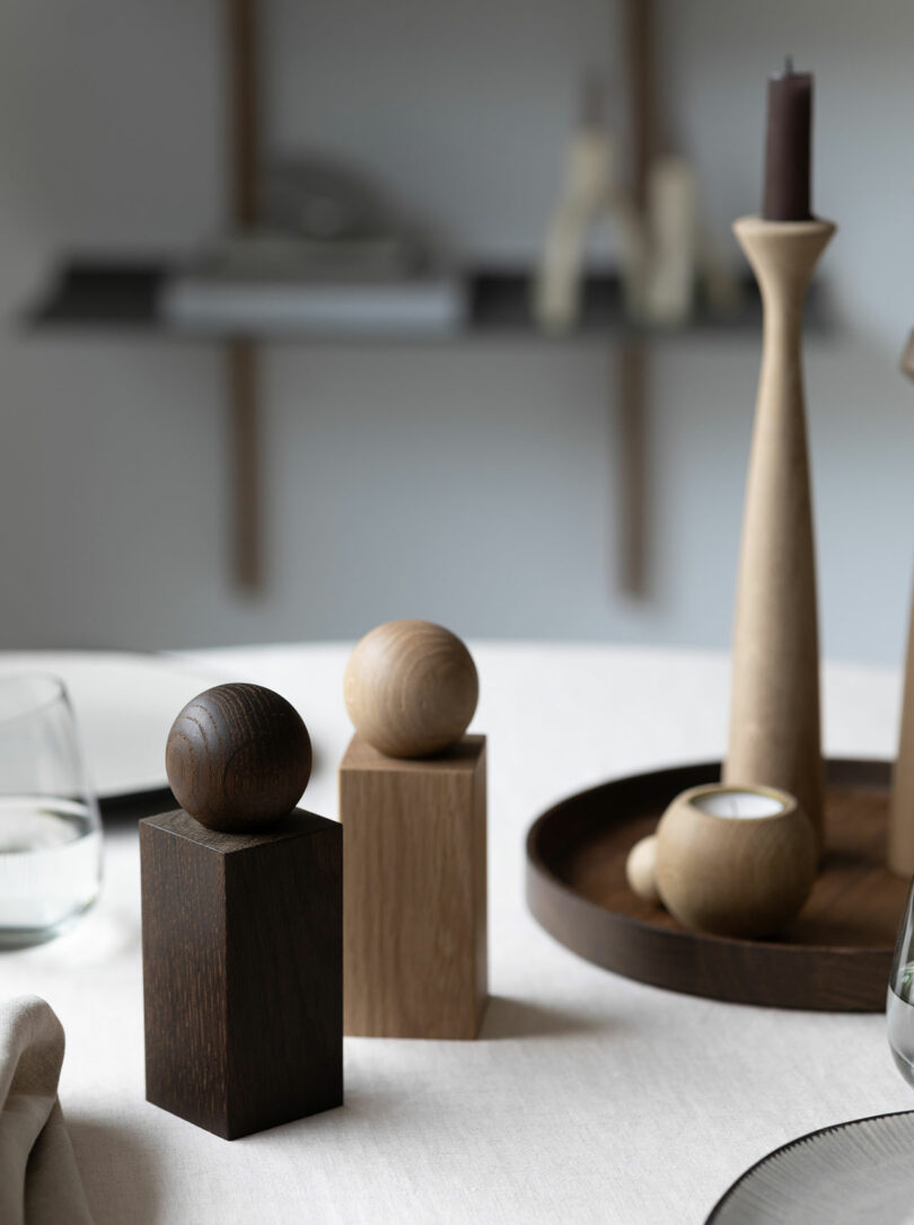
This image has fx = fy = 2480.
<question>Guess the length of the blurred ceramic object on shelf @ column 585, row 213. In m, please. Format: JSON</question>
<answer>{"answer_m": 0.246}</answer>
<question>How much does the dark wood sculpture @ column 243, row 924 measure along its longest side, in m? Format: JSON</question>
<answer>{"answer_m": 0.165}</answer>
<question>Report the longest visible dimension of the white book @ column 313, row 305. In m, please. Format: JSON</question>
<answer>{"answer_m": 0.288}</answer>
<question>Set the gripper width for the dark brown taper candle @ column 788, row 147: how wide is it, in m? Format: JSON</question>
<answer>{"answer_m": 0.019}</answer>
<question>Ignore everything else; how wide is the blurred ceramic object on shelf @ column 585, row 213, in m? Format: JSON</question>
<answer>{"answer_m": 0.088}</answer>
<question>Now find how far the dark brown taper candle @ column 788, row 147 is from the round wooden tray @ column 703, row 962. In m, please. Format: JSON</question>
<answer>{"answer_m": 0.356}</answer>
